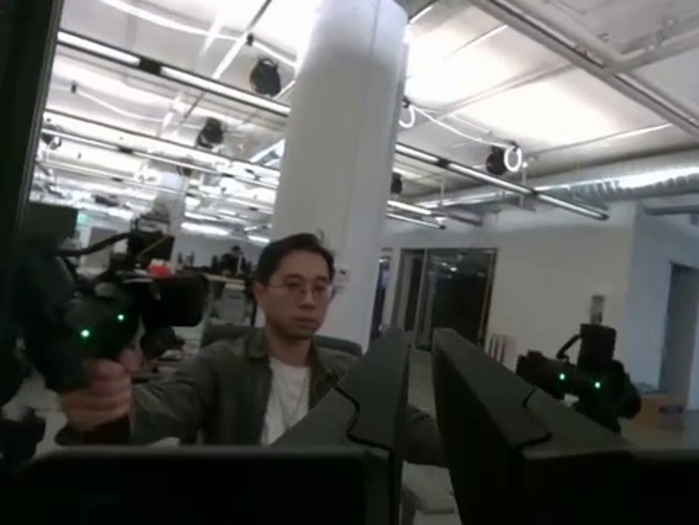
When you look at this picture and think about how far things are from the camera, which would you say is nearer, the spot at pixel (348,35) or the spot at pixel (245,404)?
The spot at pixel (245,404)
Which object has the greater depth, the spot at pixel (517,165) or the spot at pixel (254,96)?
The spot at pixel (517,165)
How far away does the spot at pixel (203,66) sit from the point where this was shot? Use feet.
13.8 ft
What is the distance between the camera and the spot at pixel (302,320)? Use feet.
3.1 ft
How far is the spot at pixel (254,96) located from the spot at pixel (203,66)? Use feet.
2.1 ft
